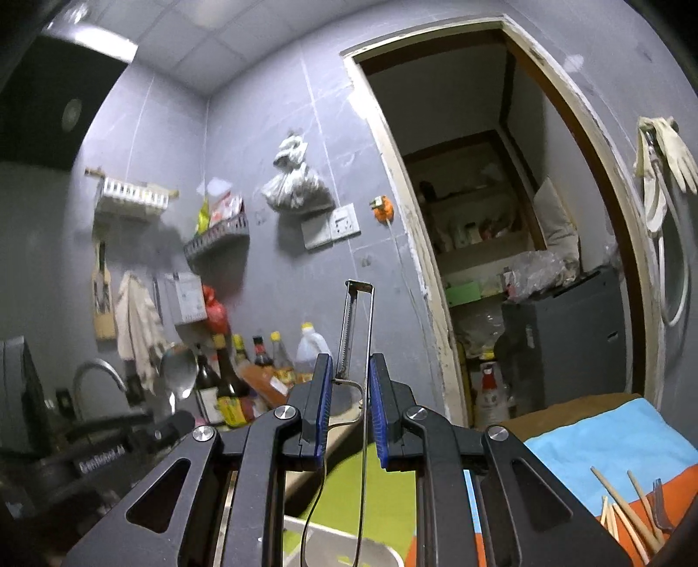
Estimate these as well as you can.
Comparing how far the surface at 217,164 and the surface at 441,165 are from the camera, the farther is the surface at 441,165.
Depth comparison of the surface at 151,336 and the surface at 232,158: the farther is the surface at 232,158.
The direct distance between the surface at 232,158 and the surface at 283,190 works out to 17 inches.
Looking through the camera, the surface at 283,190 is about 28 inches away.
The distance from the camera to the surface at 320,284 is 30 inches.
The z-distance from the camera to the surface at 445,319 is 26 inches.
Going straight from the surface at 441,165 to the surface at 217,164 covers 64 inches.
